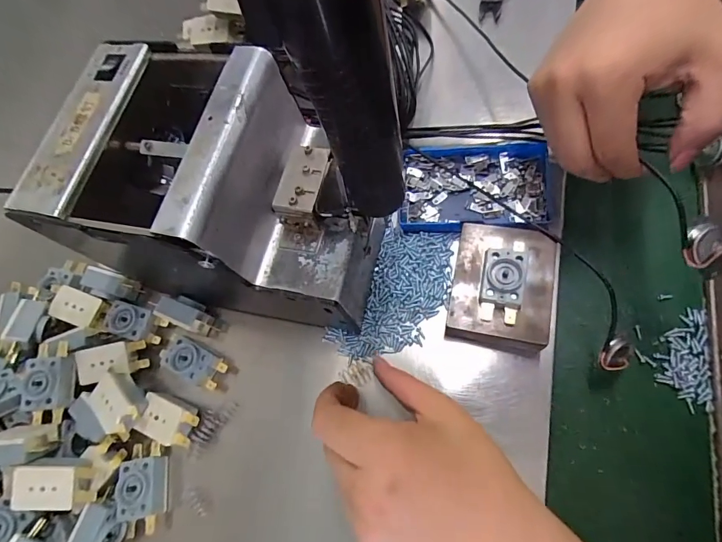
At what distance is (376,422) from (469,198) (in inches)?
7.59

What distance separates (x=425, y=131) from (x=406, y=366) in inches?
7.57

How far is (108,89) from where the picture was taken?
9.10 inches

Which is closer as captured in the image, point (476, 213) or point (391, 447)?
point (391, 447)

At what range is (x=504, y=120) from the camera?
45.0 cm

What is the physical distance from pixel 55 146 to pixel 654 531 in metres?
0.42

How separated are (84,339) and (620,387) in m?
0.40

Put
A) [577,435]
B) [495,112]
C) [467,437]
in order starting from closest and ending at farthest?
[467,437], [577,435], [495,112]

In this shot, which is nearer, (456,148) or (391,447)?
(391,447)

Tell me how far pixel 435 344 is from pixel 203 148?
0.20 metres

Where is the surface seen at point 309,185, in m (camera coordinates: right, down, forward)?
(-0.030, -0.050, 0.233)

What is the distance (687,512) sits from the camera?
0.25 m

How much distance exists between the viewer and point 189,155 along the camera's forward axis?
202 mm

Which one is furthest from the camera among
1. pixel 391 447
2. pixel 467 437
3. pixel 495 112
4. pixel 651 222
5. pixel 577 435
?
pixel 495 112

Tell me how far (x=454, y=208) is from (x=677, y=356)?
185 mm

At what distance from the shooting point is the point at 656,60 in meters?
0.20

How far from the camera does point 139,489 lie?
27.4 centimetres

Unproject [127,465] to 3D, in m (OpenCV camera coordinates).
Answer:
(-0.165, 0.137, 0.282)

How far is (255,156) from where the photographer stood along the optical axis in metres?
0.23

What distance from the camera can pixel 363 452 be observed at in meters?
0.20

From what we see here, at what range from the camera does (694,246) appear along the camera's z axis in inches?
8.66

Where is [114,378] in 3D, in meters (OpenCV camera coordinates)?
(-0.183, 0.079, 0.297)

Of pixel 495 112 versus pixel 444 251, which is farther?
pixel 495 112
